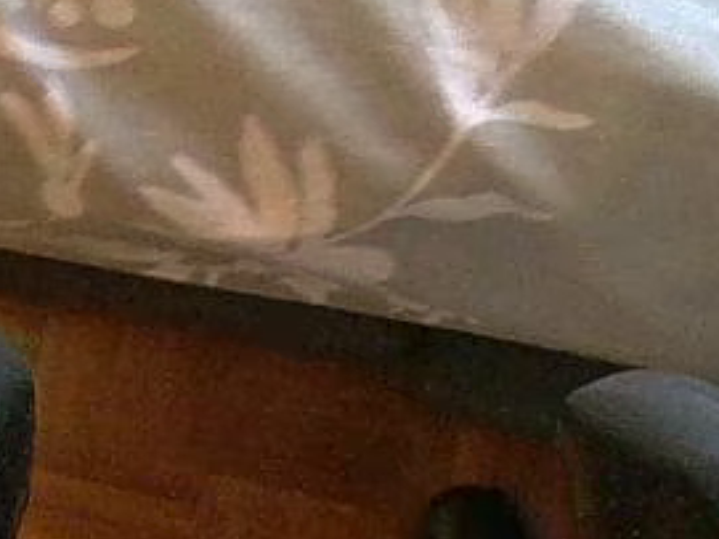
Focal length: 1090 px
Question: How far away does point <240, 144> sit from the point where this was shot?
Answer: 0.290 m

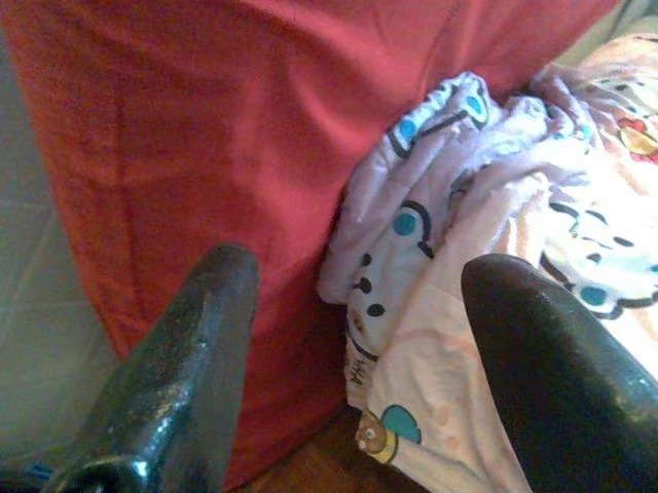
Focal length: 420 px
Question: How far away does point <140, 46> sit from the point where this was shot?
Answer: 0.181 m

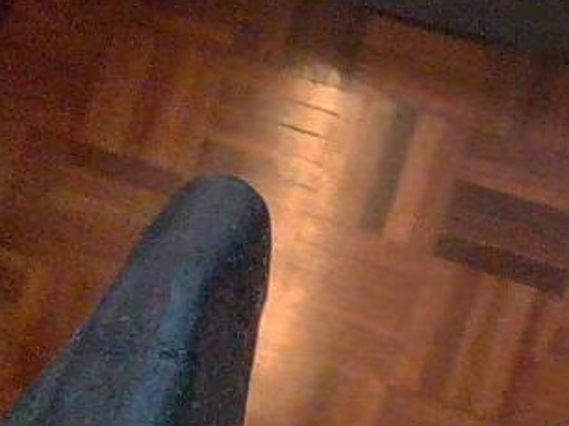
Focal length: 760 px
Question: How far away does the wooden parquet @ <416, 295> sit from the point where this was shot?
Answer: 0.670 m

